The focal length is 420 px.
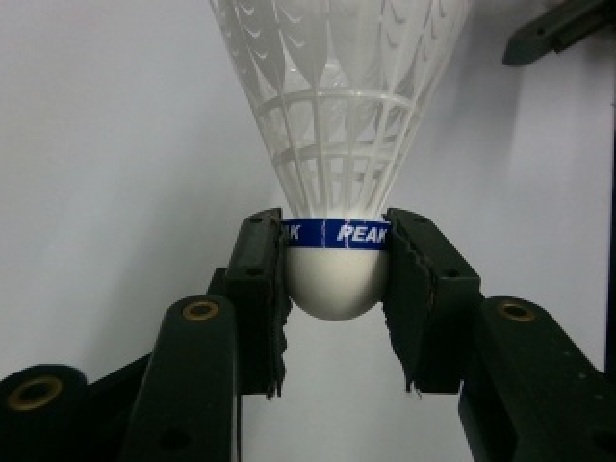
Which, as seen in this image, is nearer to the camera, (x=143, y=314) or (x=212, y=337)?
(x=212, y=337)

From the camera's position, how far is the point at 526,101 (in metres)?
0.272

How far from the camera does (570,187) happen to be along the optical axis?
25.3cm

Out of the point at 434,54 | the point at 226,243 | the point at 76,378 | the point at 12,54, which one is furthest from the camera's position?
the point at 12,54

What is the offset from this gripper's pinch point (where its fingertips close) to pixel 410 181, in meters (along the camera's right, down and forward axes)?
(0.054, -0.035, 0.135)

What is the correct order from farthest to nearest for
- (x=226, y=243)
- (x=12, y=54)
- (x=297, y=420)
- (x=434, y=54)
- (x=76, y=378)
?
(x=12, y=54)
(x=226, y=243)
(x=297, y=420)
(x=434, y=54)
(x=76, y=378)

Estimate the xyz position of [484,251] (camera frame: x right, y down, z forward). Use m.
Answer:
(0.098, 0.011, 0.236)

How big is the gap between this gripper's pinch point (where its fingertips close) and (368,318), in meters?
0.116

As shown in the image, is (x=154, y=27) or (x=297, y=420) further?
(x=154, y=27)

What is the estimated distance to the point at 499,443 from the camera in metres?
0.064

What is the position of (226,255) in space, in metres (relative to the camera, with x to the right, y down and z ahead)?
(-0.044, 0.013, 0.224)

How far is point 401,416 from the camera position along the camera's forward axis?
204 mm

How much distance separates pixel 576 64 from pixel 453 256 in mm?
278

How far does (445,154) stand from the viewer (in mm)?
255

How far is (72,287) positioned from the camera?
212 mm

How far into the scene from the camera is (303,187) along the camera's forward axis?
90 millimetres

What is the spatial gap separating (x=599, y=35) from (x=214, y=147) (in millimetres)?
276

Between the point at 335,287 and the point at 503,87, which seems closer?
the point at 335,287

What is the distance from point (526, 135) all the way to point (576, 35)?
0.084 meters

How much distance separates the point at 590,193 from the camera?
252mm

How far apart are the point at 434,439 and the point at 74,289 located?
196mm

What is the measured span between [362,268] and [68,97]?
24.3cm

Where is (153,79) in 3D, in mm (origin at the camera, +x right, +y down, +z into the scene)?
(-98, -96, 259)

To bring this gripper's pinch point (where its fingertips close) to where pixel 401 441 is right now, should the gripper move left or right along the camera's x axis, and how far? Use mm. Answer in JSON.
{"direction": "right", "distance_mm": 38}

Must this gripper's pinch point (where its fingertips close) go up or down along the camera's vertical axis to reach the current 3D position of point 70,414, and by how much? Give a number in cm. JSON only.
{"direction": "down", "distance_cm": 1.8}

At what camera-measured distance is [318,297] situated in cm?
9.4

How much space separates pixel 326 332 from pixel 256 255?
0.140 metres
